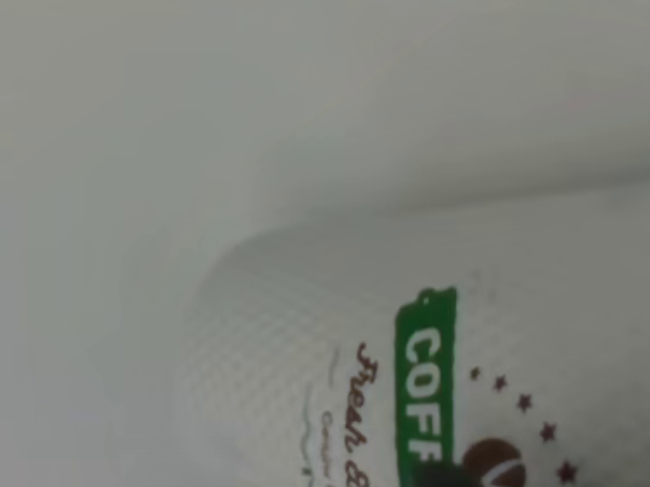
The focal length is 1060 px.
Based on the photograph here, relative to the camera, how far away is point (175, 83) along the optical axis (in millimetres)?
272

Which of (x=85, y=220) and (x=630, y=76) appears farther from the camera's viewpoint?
(x=85, y=220)

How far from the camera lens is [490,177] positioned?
229 mm

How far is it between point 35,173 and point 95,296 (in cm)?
4.1

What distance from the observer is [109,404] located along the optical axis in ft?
0.941

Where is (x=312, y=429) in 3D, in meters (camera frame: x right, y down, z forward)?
(-0.002, 0.031, 0.177)

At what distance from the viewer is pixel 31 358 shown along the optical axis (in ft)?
0.994

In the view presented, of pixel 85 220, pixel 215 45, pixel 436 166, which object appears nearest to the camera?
pixel 436 166

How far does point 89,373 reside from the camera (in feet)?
0.955

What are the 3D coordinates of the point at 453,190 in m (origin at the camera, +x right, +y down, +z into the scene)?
(0.028, -0.011, 0.234)

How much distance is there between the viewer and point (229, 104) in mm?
263

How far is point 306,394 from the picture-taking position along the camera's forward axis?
179mm

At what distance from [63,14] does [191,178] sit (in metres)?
0.063

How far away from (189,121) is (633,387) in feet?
0.528

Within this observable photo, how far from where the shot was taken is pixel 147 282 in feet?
0.913

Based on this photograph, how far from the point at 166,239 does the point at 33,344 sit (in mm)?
60

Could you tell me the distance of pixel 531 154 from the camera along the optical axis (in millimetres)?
224

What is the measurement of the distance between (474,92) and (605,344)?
0.100 m

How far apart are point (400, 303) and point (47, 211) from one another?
0.158m

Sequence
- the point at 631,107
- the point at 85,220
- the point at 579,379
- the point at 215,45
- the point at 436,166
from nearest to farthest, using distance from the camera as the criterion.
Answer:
the point at 579,379 < the point at 631,107 < the point at 436,166 < the point at 215,45 < the point at 85,220

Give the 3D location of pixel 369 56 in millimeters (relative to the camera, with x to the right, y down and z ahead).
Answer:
(10, -42, 242)

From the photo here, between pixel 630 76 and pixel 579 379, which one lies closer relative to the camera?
pixel 579 379

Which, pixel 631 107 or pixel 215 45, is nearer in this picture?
pixel 631 107
